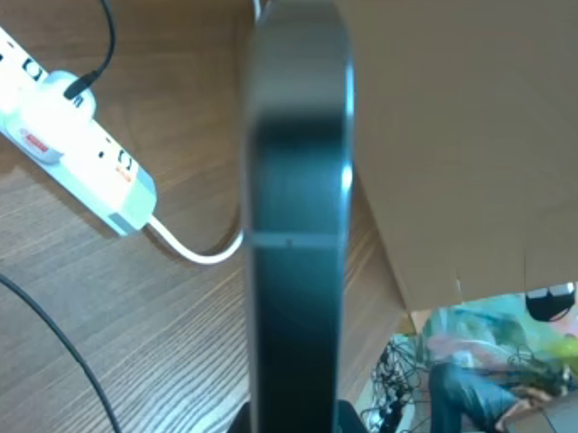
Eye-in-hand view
[INFO] the spot at (487,255) depth value: 906 millimetres
[INFO] closer one (the spot at (85,386), the spot at (199,384)): The spot at (85,386)
[INFO] distance from camera to the spot at (4,46): 436 millimetres
[INFO] camera-to-spot at (56,42) distance: 508 millimetres
[INFO] the spot at (535,167) distance to camera: 815 millimetres
